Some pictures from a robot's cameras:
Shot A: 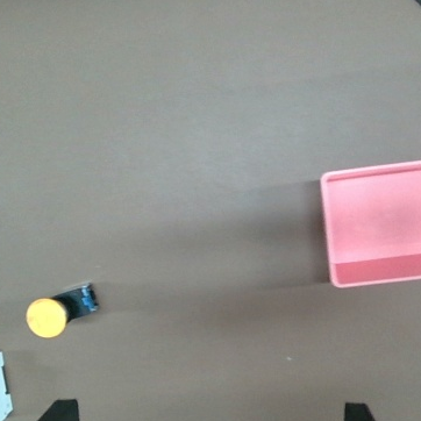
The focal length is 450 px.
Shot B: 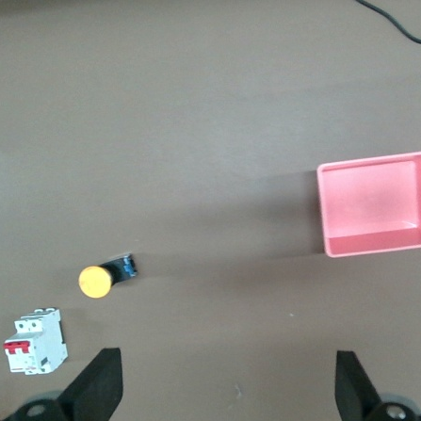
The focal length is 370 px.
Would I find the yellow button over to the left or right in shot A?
Left.
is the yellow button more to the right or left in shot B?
Left.
